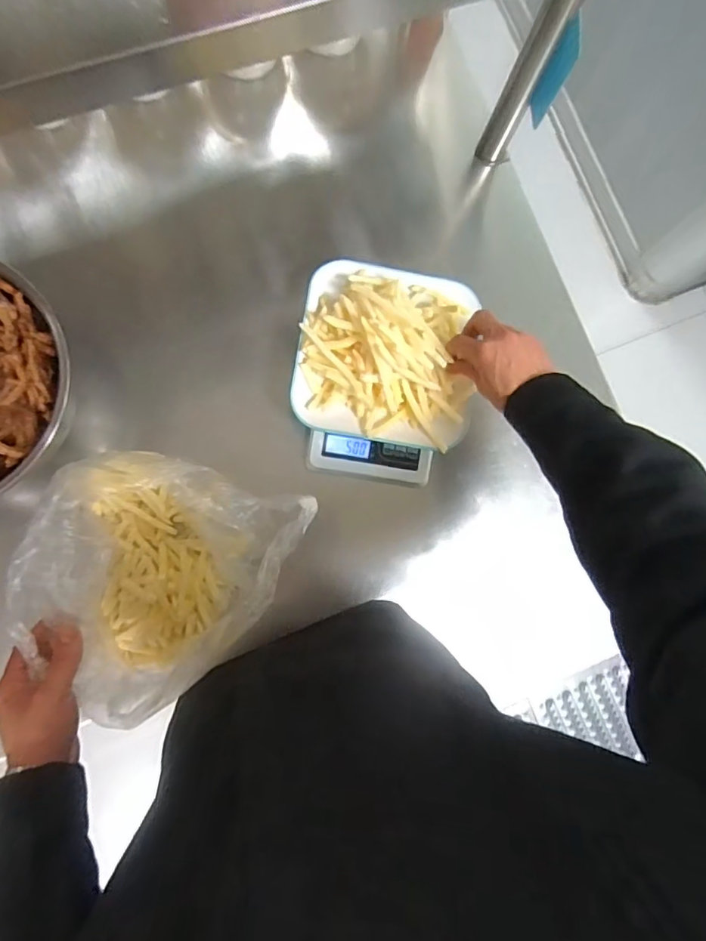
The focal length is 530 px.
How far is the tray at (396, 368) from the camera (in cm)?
59.1
